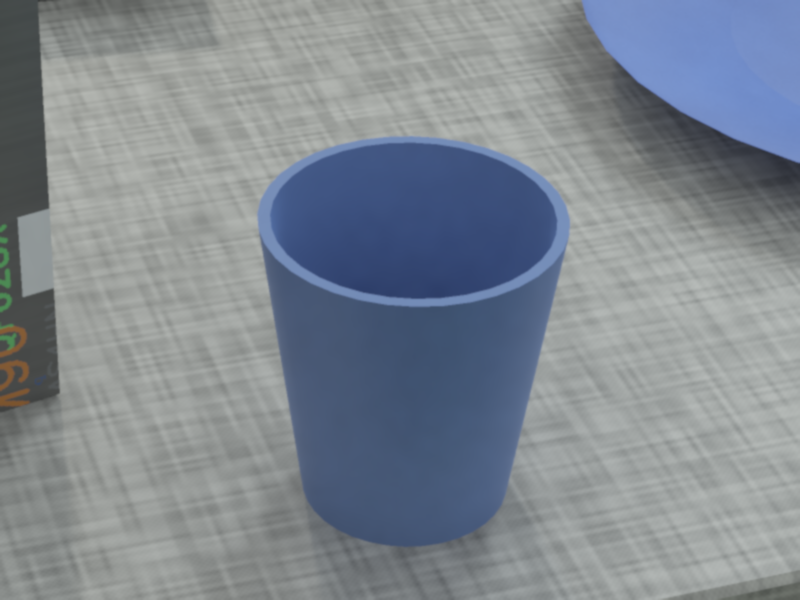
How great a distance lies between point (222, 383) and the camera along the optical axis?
0.70m

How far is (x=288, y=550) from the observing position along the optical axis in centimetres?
64.7

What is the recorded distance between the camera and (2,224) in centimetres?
65.8

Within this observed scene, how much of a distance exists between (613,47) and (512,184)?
18.2 cm

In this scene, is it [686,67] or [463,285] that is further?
[686,67]

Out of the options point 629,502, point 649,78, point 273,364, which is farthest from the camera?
point 649,78

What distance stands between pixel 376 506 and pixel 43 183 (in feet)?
0.38

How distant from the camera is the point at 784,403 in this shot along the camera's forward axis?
0.70m

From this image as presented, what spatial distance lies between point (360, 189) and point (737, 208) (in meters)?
0.16

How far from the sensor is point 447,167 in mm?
655

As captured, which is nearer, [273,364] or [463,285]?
[463,285]

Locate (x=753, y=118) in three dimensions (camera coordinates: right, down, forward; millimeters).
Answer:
(105, -54, 796)

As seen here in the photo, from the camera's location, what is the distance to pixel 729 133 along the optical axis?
779 mm

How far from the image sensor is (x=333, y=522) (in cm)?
65.4

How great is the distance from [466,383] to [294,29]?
0.891 feet

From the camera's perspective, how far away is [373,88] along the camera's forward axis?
83.1 centimetres

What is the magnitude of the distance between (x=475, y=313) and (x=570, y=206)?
0.599 feet

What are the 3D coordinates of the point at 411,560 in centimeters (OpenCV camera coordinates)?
(0.3, 6.3, 64.6)

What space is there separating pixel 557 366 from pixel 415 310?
0.12m

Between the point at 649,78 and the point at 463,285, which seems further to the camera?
the point at 649,78

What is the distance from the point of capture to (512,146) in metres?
0.81

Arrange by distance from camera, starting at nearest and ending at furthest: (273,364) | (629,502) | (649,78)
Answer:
(629,502) < (273,364) < (649,78)

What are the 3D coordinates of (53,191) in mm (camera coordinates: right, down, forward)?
(-101, -32, 777)
